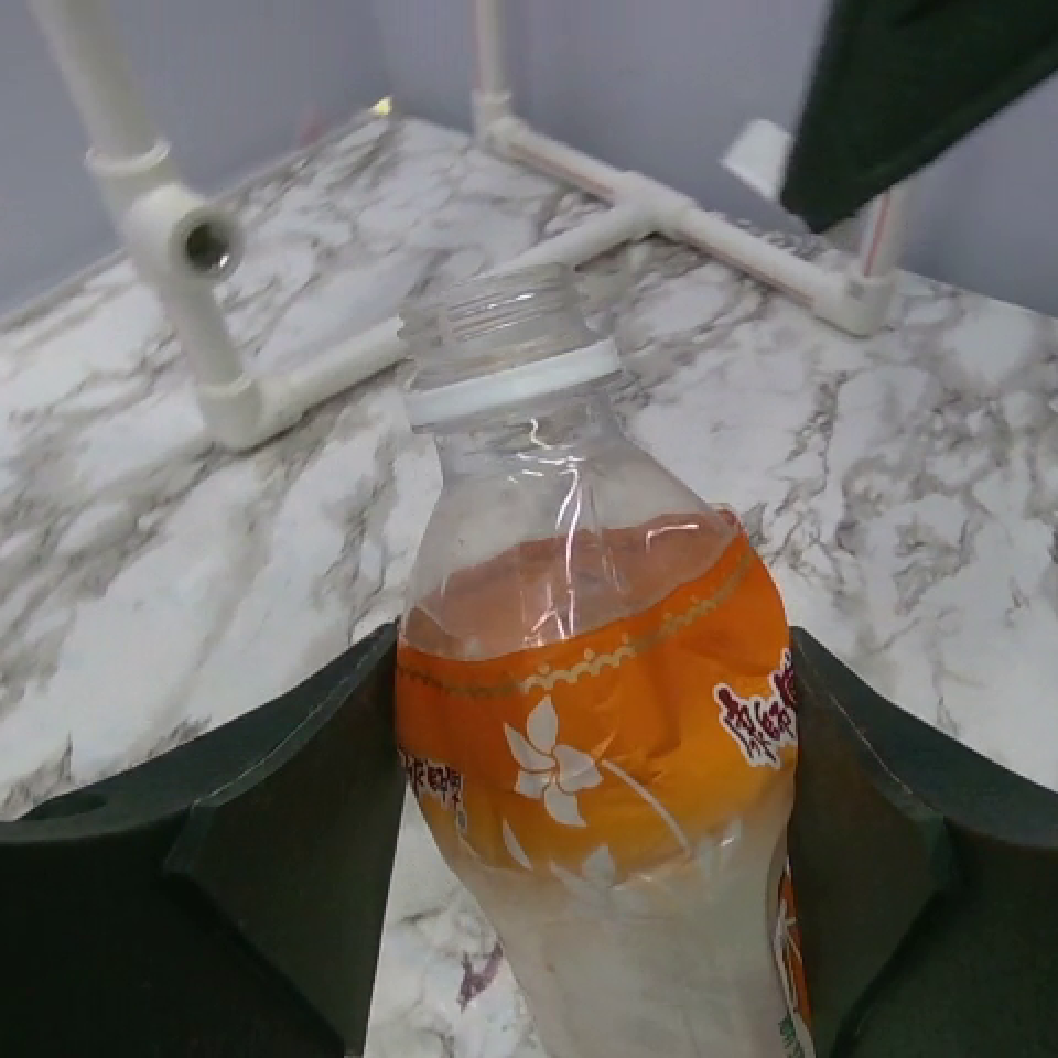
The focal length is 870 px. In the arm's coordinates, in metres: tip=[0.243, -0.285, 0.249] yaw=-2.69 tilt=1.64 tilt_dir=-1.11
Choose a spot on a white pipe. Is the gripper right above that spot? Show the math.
White pipe: at (93, 65)
Where the gripper would land: (594, 649)
Offset right in the picture ~ -0.206 m
Offset up in the picture ~ 0.278 m
Picture right, in the arm's axes = (cos(yaw), sin(yaw)) = (cos(-2.69), sin(-2.69)) = (-0.900, -0.436)
Picture up, in the arm's axes = (-sin(yaw), cos(yaw)) = (0.436, -0.900)
Move = offset right * picture right + offset up * picture up = -0.206 * (-0.900, -0.436) + 0.278 * (0.436, -0.900) = (0.307, -0.160) m
Goal = tip + move = (0.243, -0.285) + (0.307, -0.160) = (0.550, -0.445) m
Length of the move = sqrt(0.307**2 + (-0.160)**2) = 0.346 m
Lined up (within 0.02 m)? 0.346 >= 0.02, so no
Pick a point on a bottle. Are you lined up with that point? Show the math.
Bottle: at (598, 710)
Where the gripper would land: (594, 649)
Offset right in the picture ~ 0.002 m
Offset up in the picture ~ -0.035 m
Picture right, in the arm's axes = (cos(yaw), sin(yaw)) = (cos(-2.69), sin(-2.69)) = (-0.900, -0.436)
Picture up, in the arm's axes = (-sin(yaw), cos(yaw)) = (0.436, -0.900)
Move = offset right * picture right + offset up * picture up = 0.002 * (-0.900, -0.436) + (-0.035) * (0.436, -0.900) = (-0.017, 0.031) m
Goal = tip + move = (0.243, -0.285) + (-0.017, 0.031) = (0.226, -0.254) m
Length of the move = sqrt((-0.017)**2 + 0.031**2) = 0.035 m
Lined up (within 0.02 m)? 0.035 >= 0.02, so no
